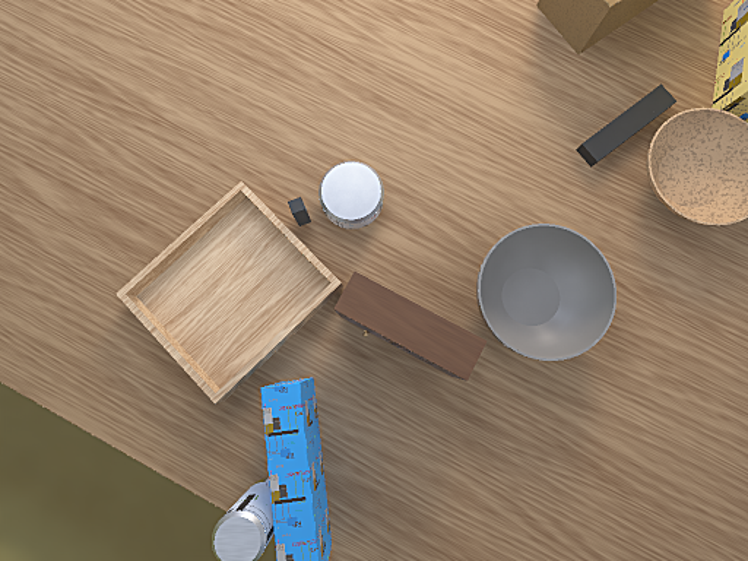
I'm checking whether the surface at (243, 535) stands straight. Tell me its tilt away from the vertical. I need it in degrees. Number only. 90
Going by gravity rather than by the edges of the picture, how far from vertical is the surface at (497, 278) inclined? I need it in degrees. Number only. 56
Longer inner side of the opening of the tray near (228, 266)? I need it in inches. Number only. 7.6
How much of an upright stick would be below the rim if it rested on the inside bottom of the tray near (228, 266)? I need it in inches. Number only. 1.1
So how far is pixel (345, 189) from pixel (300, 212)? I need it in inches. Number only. 2.7
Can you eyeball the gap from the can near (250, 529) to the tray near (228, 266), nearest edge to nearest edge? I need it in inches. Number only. 4.2
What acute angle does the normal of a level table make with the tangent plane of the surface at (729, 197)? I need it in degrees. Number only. 49
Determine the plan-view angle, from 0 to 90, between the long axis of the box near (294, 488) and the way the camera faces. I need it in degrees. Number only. 7
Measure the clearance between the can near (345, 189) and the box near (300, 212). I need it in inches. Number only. 0.8
